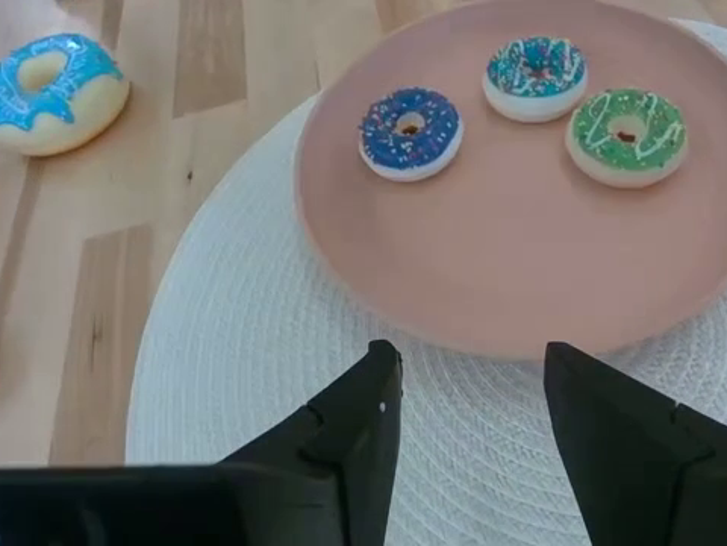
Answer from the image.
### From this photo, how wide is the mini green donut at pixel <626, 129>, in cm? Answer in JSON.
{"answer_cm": 4.8}

